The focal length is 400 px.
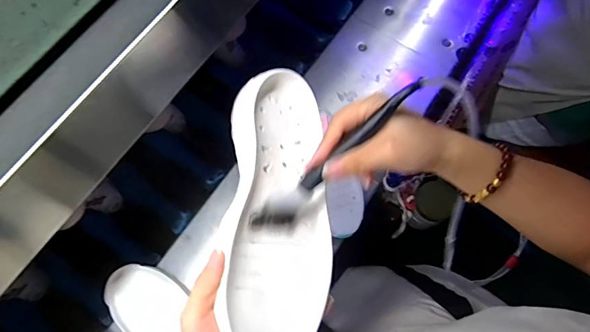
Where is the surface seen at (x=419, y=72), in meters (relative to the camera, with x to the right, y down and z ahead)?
(0.243, -0.181, 0.768)

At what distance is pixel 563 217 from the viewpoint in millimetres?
326

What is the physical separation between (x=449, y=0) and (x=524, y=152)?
387 mm

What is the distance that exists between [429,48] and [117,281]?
2.288ft

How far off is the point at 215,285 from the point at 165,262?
39.1cm

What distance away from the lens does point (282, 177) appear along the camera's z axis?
14.36 inches

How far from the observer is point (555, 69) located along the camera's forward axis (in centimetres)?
74.8

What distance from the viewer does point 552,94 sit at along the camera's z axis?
0.771 metres

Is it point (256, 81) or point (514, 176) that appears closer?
point (514, 176)

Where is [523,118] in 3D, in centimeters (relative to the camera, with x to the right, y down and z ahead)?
(49.2, -10.3, 84.5)

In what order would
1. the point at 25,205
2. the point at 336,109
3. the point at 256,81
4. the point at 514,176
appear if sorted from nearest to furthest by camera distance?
the point at 514,176 < the point at 256,81 < the point at 25,205 < the point at 336,109

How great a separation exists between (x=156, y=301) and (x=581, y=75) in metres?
0.821

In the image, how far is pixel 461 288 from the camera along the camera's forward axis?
19.76 inches

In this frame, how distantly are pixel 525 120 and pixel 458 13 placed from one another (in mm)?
270

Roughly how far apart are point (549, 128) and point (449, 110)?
20.5 cm

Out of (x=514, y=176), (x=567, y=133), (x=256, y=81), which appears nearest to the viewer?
(x=514, y=176)

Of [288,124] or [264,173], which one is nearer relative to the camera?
[264,173]

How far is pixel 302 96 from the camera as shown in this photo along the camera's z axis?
0.403m

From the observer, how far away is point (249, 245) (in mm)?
327

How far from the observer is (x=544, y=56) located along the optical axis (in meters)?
0.757

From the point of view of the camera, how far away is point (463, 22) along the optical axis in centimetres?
81.4

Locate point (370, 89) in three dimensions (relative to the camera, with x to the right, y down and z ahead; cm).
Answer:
(14.3, -14.5, 75.3)

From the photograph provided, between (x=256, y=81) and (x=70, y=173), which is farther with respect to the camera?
(x=70, y=173)
